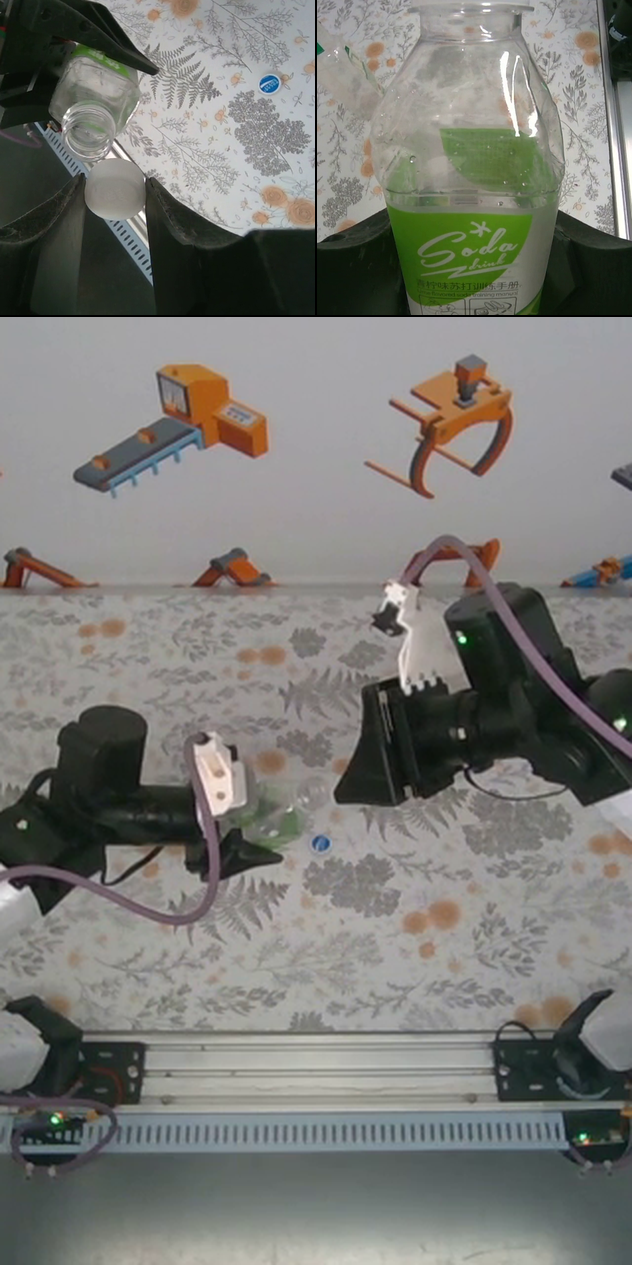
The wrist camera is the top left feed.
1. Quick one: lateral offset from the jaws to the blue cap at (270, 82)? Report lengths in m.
Right 0.212 m
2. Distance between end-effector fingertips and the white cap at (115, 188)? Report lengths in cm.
1.0 cm
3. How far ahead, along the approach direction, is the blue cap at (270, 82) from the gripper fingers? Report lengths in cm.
23.2 cm
